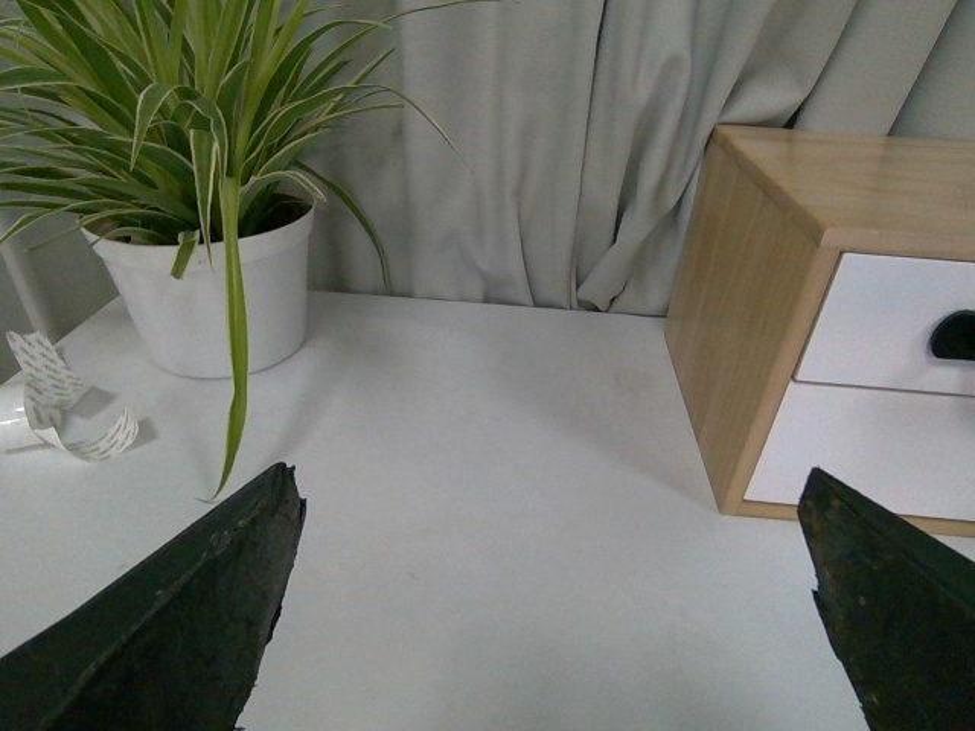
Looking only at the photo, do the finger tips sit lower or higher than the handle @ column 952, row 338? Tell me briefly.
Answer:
In the photo, the finger tips appear lower than the handle @ column 952, row 338.
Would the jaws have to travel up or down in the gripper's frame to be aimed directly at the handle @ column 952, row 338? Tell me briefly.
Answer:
Move down.
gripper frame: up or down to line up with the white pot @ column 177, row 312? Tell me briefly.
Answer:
It's down.
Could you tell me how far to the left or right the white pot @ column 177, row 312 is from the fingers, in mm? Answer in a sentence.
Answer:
With respect to the gripper tips, the lateral displacement of the white pot @ column 177, row 312 is 248 millimeters left.
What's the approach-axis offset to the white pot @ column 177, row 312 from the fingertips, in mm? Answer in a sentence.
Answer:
Counting only the direction the gripper points, the white pot @ column 177, row 312 is ahead of the jaw tips by 348 millimeters.
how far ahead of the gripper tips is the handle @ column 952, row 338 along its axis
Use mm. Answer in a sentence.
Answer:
The forward offset of the handle @ column 952, row 338 from the gripper's fingertips along the tool axis is 209 millimeters.
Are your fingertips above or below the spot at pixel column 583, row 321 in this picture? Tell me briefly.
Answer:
In the picture, the fingertips are below the spot at pixel column 583, row 321.
